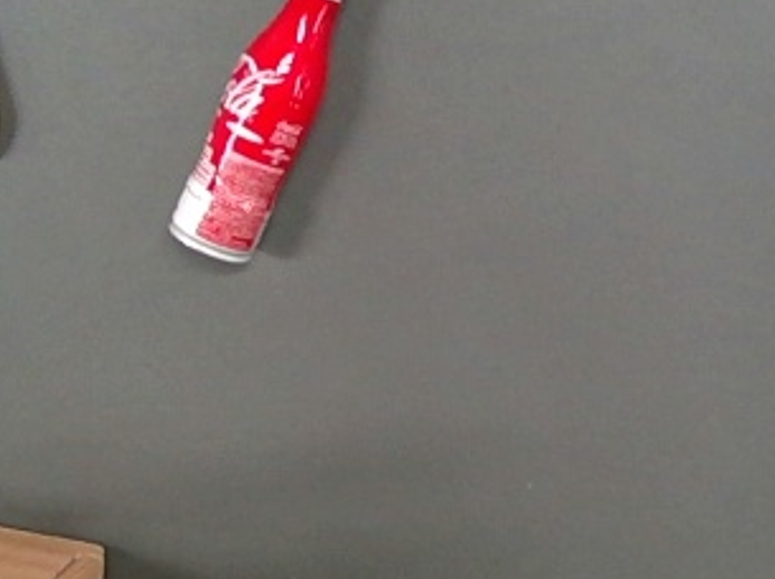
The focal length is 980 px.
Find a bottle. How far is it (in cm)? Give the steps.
Location: (275, 90)
Edges: (226, 85), (311, 120)
Apparent span = sqrt((311 - 226)**2 + (120 - 85)**2) = 92 px
Real span ~ 5.1 cm
Depth = focal length * real span / apparent span = 980 * 5.1 / 92 = 54.3 cm
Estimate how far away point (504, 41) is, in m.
0.59
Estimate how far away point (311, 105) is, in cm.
56.6
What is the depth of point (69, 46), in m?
0.60
